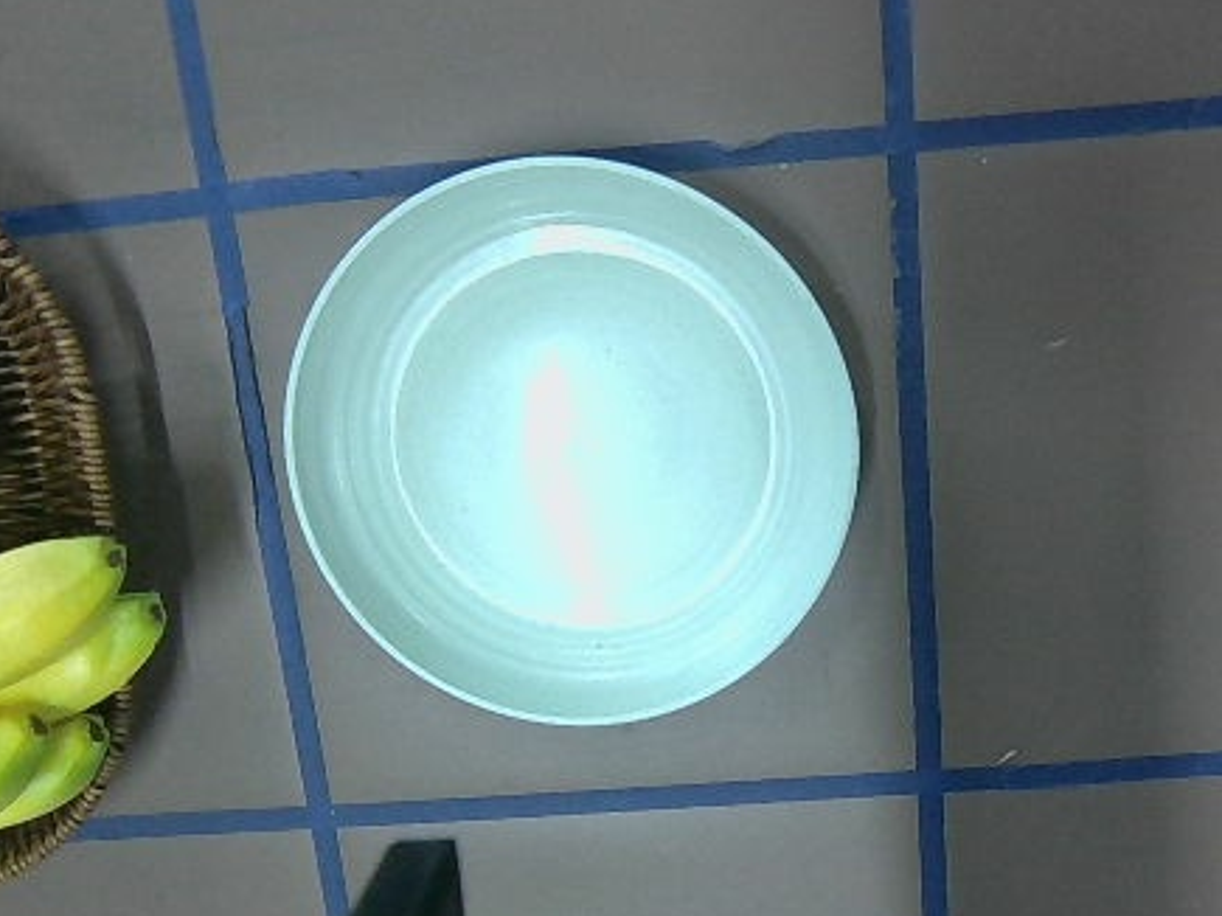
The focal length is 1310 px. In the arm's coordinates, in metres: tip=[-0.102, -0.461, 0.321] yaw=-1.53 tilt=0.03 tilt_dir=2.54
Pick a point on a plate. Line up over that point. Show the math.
Plate: pixel (574, 408)
Going straight down, the gripper lands at: (831, 454)
Offset right in the image ≈ -0.090 m
Offset up in the image ≈ 0.016 m
Image right, in the arm's axes = (cos(yaw), sin(yaw)) = (cos(-1.53), sin(-1.53)) = (0.041, -0.999)
Image up, in the arm's axes = (-sin(yaw), cos(yaw)) = (0.999, 0.041)
Move = offset right · image right + offset up · image up = -0.090 · (0.041, -0.999) + 0.016 · (0.999, 0.041) = (0.012, 0.091) m
New position = tip + move = (-0.102, -0.461) + (0.012, 0.091) = (-0.090, -0.370) m
Length of the move = √(0.012² + 0.091²) = 0.092 m
Lined up to begin with (within 0.02 m)? 0.092 ≥ 0.02, so no
